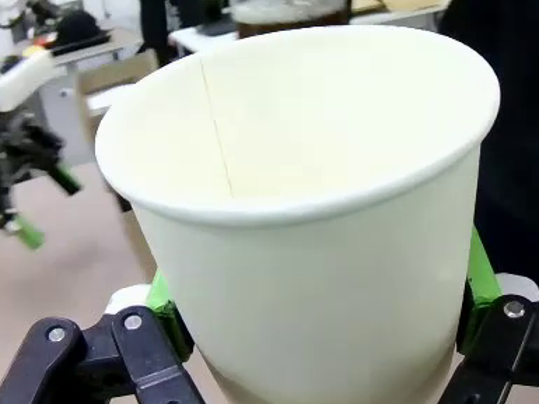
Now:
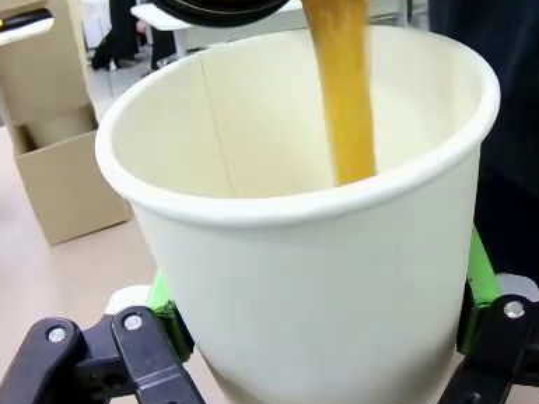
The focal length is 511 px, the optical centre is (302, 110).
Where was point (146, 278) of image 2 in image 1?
hidden
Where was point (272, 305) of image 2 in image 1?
moved
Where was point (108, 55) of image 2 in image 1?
hidden
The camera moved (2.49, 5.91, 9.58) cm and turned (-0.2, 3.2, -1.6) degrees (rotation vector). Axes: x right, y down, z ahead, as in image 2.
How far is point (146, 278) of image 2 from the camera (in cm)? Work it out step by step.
In image 1: hidden, so can't triangulate
Estimated depth ≈ 36.4 cm
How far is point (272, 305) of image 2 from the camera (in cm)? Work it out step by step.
In image 1: it moved, so can't triangulate
Estimated depth ≈ 8.0 cm
